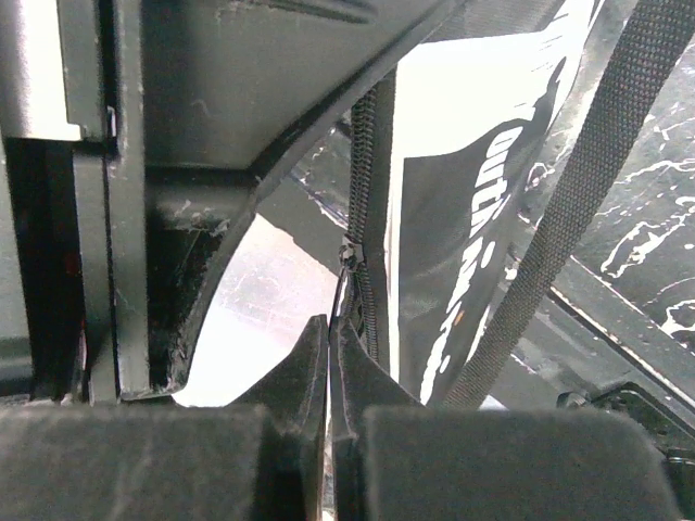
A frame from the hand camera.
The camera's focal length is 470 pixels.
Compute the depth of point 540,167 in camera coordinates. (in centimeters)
30
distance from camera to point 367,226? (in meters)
0.13
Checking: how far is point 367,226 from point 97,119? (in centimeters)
8
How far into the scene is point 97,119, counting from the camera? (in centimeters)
6
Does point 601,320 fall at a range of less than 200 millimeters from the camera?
No.
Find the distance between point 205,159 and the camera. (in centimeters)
9
